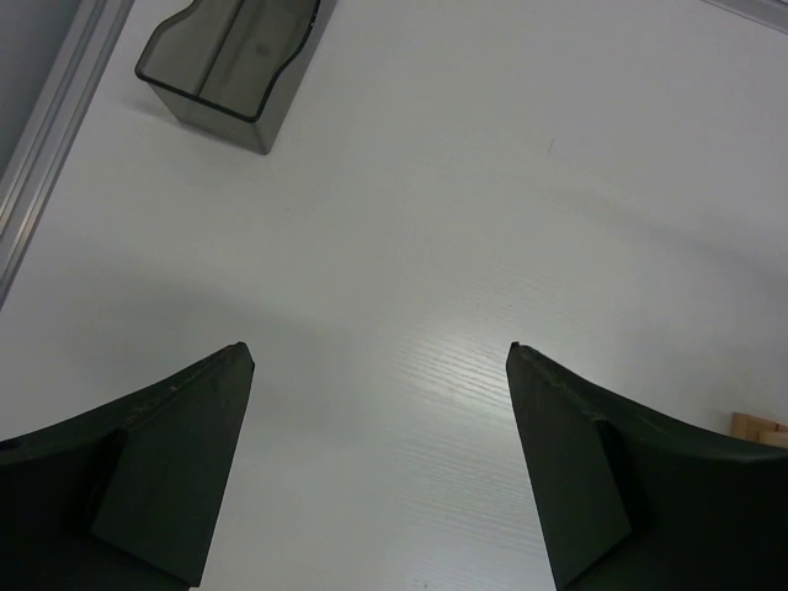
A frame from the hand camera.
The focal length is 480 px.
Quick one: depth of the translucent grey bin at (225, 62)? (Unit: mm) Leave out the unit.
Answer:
360
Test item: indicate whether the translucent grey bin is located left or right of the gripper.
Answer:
left
